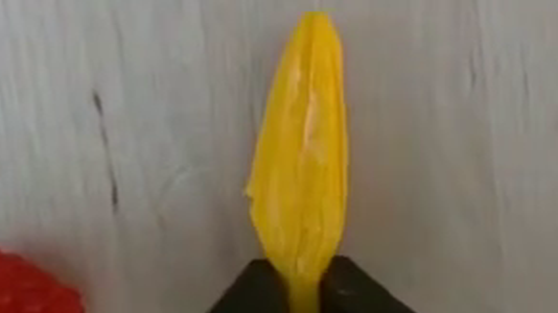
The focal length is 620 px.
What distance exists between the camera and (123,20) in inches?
3.87

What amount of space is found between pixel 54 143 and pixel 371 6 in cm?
5.5

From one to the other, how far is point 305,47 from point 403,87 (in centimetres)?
1.7

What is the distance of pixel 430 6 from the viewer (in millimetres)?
100

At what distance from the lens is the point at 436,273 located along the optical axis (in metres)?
0.099

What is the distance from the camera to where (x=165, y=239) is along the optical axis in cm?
9.8

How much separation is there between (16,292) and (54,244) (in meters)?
0.012

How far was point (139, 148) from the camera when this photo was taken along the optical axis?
9.8 centimetres

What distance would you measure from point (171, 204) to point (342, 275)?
0.095ft

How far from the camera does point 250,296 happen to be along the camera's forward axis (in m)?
0.086

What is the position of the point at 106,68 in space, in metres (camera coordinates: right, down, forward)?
(-0.028, -0.014, 0.098)

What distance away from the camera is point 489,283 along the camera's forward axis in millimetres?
99

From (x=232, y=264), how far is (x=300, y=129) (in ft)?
0.080

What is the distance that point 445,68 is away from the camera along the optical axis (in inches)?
3.92

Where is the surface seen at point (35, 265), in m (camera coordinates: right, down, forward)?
(-0.039, 0.018, 0.098)

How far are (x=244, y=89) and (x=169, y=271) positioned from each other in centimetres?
3.1

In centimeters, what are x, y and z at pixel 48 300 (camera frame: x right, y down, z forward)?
(-3.4, 2.1, 8.9)

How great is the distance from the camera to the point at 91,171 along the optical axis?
98mm
